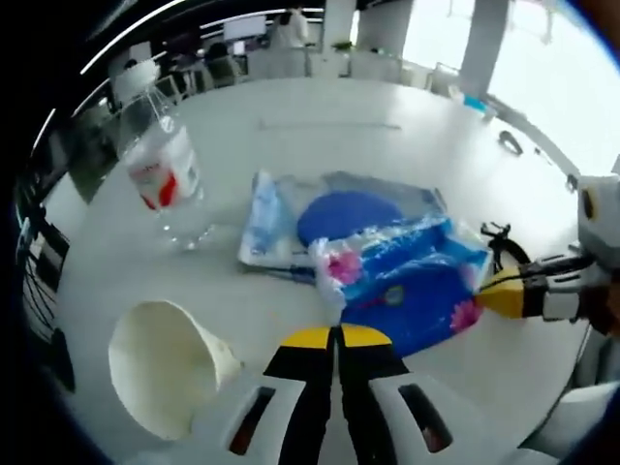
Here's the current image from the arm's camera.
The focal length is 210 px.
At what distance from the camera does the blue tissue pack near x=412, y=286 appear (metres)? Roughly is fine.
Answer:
0.14
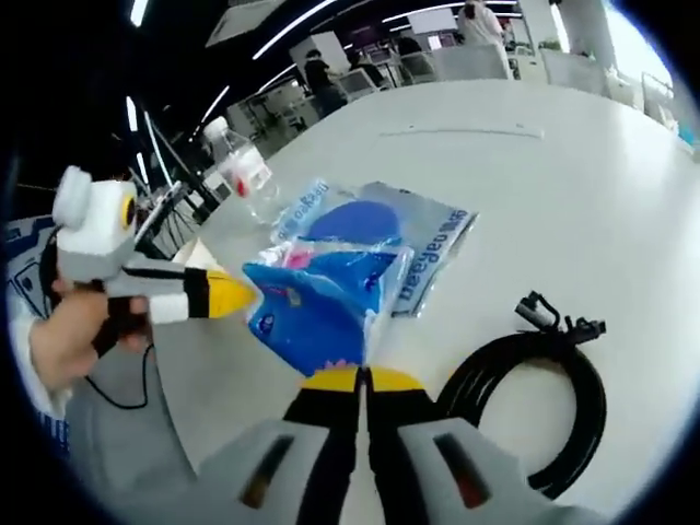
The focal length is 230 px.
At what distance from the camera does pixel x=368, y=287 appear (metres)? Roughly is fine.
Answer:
0.14
